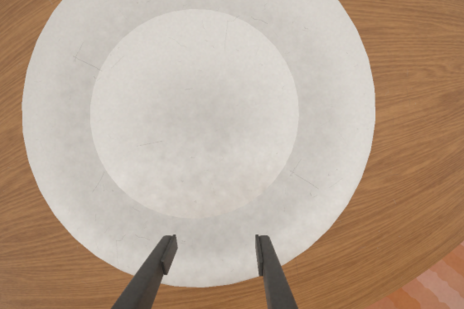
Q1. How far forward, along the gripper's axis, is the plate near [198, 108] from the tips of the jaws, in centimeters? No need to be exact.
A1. 8 centimeters

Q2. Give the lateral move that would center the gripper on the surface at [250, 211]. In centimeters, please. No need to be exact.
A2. 2 centimeters to the right

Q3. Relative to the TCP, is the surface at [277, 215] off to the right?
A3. yes

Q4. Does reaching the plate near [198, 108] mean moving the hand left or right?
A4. left

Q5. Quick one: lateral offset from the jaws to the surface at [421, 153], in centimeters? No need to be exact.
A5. 20 centimeters to the right

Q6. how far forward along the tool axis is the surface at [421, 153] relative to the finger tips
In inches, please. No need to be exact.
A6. 4 inches

